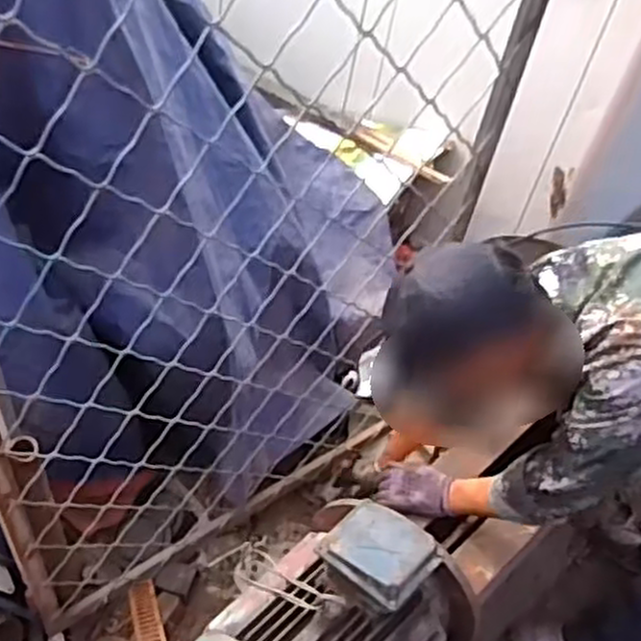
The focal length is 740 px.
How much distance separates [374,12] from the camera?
1018 mm

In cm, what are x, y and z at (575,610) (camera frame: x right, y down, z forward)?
(55.3, 65.8, 170.2)

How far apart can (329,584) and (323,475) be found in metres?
0.915

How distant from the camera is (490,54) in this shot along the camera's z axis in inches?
49.29

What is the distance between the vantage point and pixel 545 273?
3.848 ft

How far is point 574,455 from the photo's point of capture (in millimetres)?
1134

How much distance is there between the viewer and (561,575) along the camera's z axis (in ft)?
5.998

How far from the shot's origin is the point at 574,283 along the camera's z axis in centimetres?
113.7

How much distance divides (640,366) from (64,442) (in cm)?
78.5

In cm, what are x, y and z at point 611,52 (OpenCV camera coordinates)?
(64.7, -59.2, 212.2)

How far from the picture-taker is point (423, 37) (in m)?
1.114

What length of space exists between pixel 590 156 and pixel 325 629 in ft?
5.548

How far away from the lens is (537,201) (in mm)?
2364

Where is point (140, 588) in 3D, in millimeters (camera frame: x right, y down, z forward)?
(-405, 613, 1566)

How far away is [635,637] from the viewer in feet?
5.063

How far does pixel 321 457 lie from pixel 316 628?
0.804 metres
